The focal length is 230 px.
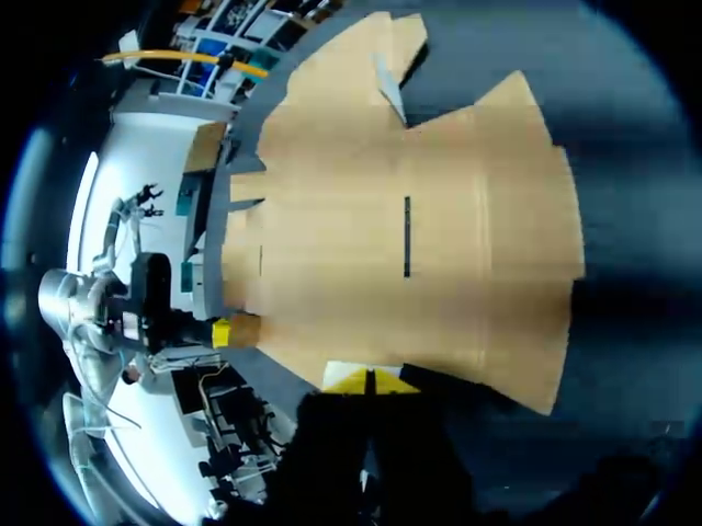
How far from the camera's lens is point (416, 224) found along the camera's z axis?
11.5 centimetres

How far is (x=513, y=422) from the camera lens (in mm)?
77

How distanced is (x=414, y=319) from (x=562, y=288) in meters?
0.074

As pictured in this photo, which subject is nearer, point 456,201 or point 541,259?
point 541,259

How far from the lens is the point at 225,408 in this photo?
186.8 cm

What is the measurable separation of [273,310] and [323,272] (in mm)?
91

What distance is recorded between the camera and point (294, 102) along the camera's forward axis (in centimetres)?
21.7

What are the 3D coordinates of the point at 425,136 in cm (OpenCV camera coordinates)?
(3.3, -8.2, 10.9)

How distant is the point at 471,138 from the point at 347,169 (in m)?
0.090

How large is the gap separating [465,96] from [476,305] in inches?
4.58

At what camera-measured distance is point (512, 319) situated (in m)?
0.083

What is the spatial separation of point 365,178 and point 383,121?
4.4 cm

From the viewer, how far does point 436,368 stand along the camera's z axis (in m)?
0.106

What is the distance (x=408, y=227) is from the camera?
11.8 cm

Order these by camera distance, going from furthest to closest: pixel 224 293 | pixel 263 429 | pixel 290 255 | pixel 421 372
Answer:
pixel 263 429 > pixel 224 293 > pixel 290 255 > pixel 421 372

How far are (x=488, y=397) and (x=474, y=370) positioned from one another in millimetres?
16

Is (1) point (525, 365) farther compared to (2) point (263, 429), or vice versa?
(2) point (263, 429)

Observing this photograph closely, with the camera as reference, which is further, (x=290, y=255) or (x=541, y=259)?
(x=290, y=255)

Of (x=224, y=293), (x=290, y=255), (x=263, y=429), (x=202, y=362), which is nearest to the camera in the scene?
(x=290, y=255)

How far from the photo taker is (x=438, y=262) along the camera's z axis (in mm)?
107

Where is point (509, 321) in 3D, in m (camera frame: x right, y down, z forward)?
(0.061, 0.017, 0.084)

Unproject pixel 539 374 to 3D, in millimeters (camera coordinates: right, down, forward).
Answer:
(73, 40, 72)

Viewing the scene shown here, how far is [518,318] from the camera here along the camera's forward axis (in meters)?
0.081
